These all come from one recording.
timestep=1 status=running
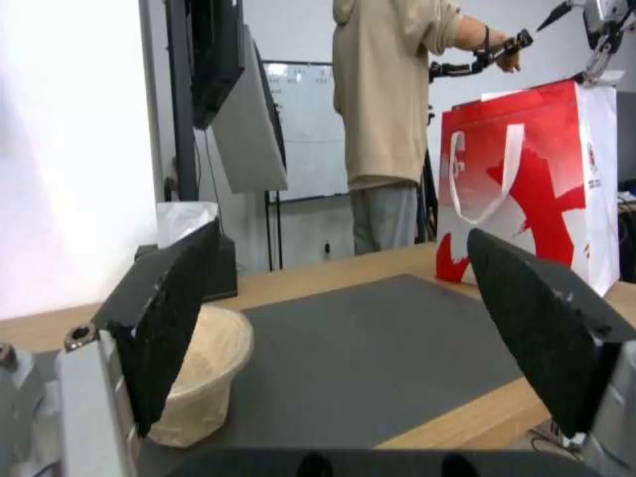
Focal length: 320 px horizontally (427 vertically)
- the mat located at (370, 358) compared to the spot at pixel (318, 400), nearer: the spot at pixel (318, 400)
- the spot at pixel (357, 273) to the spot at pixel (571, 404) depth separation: 0.749 m
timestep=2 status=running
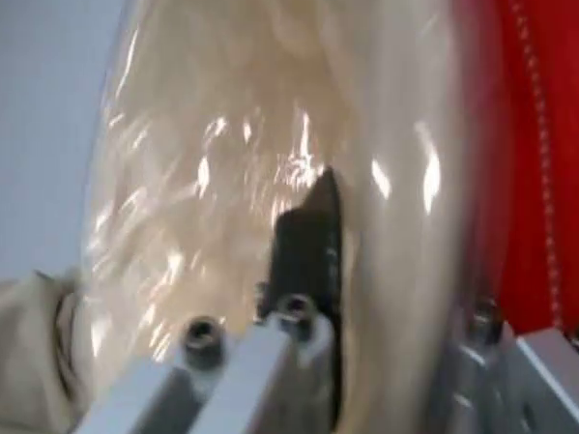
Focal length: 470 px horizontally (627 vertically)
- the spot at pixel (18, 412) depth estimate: 0.715 m
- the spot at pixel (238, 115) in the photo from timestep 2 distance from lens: 0.189 m
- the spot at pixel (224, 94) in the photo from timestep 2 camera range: 0.191 m
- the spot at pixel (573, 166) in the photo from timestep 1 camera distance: 0.520 m
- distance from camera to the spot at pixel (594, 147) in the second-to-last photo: 0.554 m
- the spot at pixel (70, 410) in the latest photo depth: 0.712 m
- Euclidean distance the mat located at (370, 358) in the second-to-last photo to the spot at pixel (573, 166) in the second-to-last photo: 0.408 m
